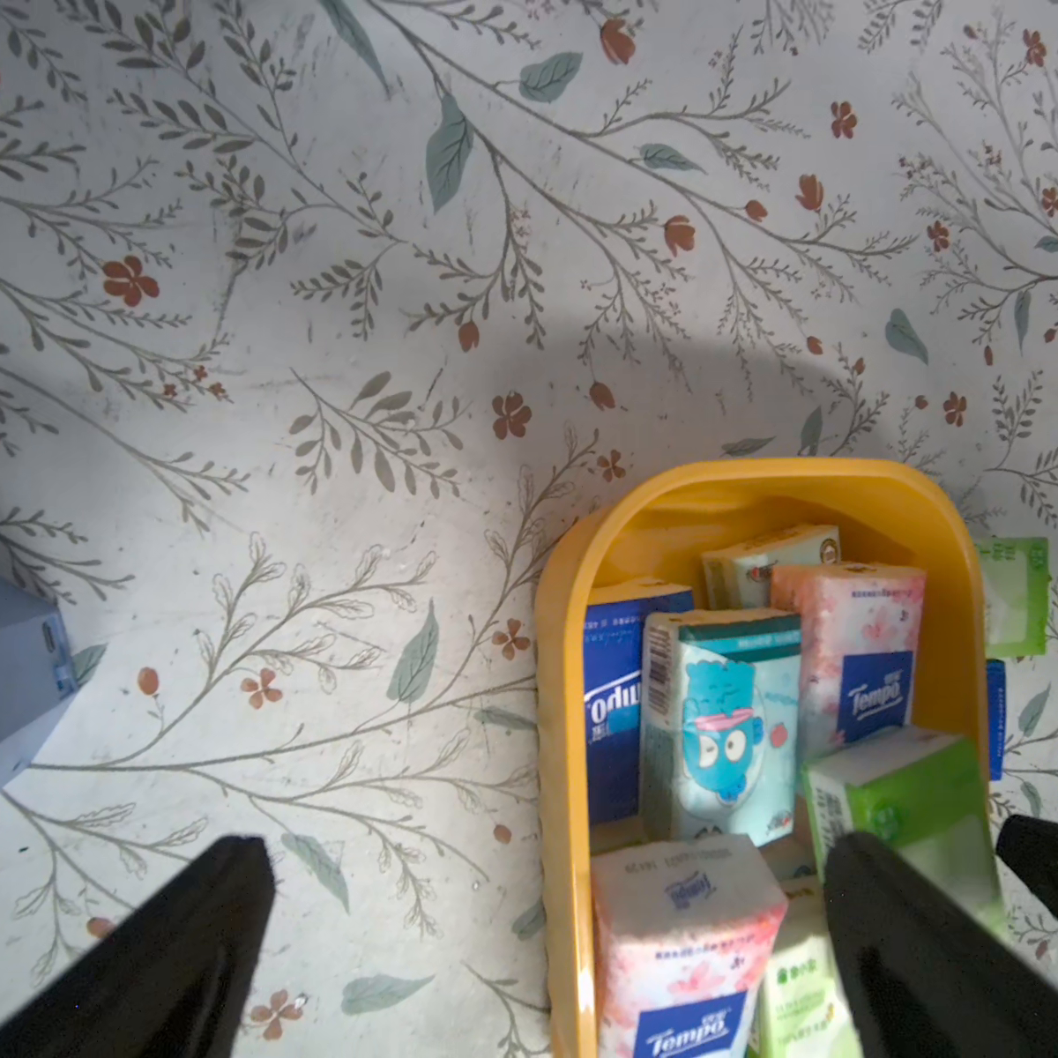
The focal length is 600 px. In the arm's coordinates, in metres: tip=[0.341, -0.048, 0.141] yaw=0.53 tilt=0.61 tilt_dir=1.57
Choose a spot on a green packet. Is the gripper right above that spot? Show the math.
Green packet: at (1011, 560)
Going straight down, the gripper lands at: (422, 696)
Gap right in the image: about 0.259 m
Gap up in the image: about 0.044 m
Image right, in the arm's axes = (cos(yaw), sin(yaw)) = (cos(0.53), sin(0.53)) = (0.863, 0.506)
Image up, in the arm's axes = (-sin(yaw), cos(yaw)) = (-0.506, 0.863)
Move = gap right * image right + gap up * image up = 0.259 * (0.863, 0.506) + 0.044 * (-0.506, 0.863) = (0.201, 0.169) m
Goal = tip + move = (0.341, -0.048) + (0.201, 0.169) = (0.542, 0.121) m
Distance to move = sqrt(0.201^2 + 0.169^2) = 0.263 m
Lined up (within 0.02 m)? 0.263 >= 0.02, so no
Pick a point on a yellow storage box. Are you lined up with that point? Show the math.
Yellow storage box: at (700, 509)
Going straight down, the gripper lands at: (422, 696)
Gap right in the image: about 0.110 m
Gap up in the image: about 0.064 m
Image right, in the arm's axes = (cos(yaw), sin(yaw)) = (cos(0.53), sin(0.53)) = (0.863, 0.506)
Image up, in the arm's axes = (-sin(yaw), cos(yaw)) = (-0.506, 0.863)
Move = gap right * image right + gap up * image up = 0.110 * (0.863, 0.506) + 0.064 * (-0.506, 0.863) = (0.063, 0.111) m
Goal = tip + move = (0.341, -0.048) + (0.063, 0.111) = (0.404, 0.063) m
Distance to move = sqrt(0.063^2 + 0.111^2) = 0.128 m
Lined up (within 0.02 m)? 0.128 >= 0.02, so no
